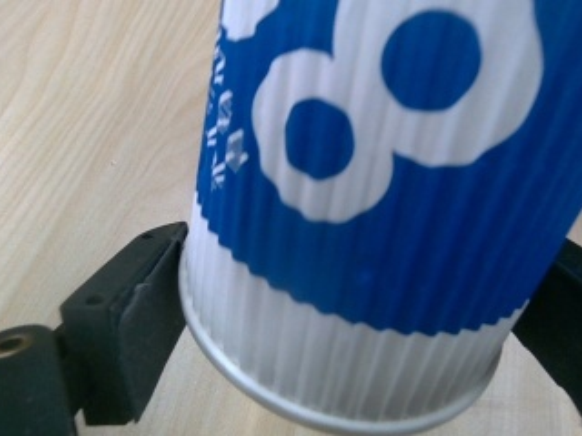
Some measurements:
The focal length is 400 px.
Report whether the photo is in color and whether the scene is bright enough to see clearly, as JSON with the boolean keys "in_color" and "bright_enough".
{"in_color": true, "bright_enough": true}
what depth is the spot at pixel <175, 59> at
Roughly 26.8 cm.
How far into the scene is the cup located at <375, 208>, counting from the camera?
Roughly 4.5 cm.
Is the spot at pixel <575, 293> nearer to the camera than the spot at pixel <37, 42>, or the other way round?
The spot at pixel <575, 293>.
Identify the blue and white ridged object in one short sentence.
It is a ridged cup.
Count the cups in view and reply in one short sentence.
There is one cup in view.
The spot at pixel <395, 260> or the spot at pixel <60, 104>: which one is nearer the camera?
The spot at pixel <395, 260>.
